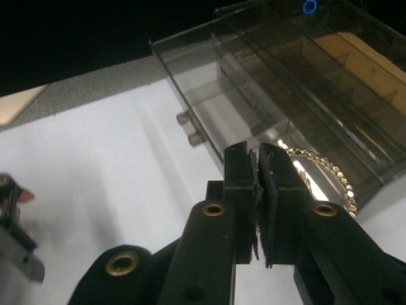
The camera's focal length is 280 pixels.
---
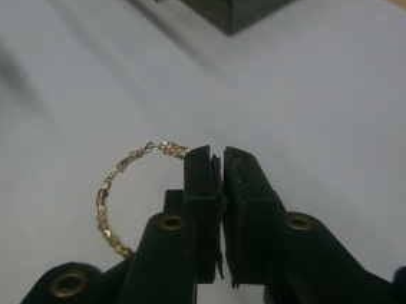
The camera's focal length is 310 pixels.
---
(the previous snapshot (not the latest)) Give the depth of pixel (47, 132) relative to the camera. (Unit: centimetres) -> Looks like 35.4 centimeters.
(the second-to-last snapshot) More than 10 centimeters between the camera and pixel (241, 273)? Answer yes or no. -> yes
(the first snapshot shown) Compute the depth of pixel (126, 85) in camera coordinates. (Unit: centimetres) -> Around 137.8 centimeters.
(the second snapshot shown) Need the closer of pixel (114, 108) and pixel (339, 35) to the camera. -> Pixel (114, 108), it seems.
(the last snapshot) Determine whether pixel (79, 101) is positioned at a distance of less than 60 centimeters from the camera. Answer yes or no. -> yes
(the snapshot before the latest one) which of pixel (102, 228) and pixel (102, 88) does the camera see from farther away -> Pixel (102, 88) is deeper.
